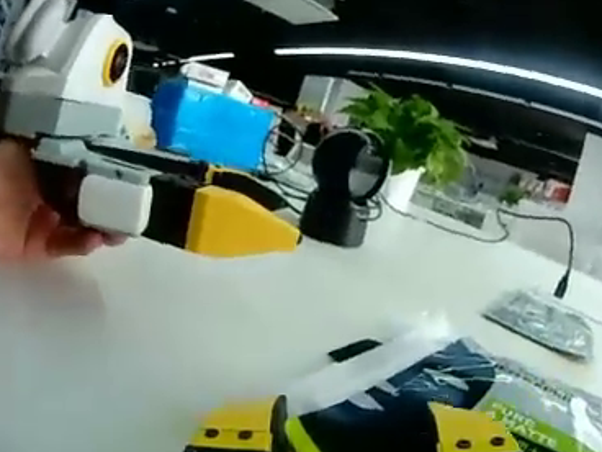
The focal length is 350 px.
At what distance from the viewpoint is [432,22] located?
126.17 inches

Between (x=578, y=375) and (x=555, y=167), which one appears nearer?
(x=578, y=375)

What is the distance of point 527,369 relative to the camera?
16.1 cm

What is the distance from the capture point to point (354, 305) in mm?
250

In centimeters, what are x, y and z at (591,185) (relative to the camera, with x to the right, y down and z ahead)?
(421.3, -64.5, 377.5)

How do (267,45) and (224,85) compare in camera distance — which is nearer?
(224,85)

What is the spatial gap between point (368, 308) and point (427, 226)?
1.705ft

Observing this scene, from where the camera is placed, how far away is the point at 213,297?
210mm

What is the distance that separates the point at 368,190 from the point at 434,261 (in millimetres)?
135

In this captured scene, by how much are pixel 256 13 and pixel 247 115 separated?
15.489ft

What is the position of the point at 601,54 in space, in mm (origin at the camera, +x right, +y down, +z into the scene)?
(2731, -1715, 2065)

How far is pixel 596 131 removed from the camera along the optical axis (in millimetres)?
3588

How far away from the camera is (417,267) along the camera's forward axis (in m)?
0.389

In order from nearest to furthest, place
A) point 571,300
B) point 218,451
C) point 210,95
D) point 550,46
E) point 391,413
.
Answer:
point 218,451
point 391,413
point 571,300
point 210,95
point 550,46

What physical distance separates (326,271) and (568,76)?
4152mm

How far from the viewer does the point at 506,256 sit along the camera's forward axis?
2.098ft

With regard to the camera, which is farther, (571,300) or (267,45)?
(267,45)

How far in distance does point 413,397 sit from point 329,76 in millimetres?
5822

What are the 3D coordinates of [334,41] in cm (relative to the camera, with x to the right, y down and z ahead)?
(38.9, -272.1, 461.6)

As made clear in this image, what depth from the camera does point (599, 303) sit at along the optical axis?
0.437 m

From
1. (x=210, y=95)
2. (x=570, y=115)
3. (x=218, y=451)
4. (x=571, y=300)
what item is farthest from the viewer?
(x=570, y=115)

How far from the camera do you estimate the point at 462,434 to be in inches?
2.92
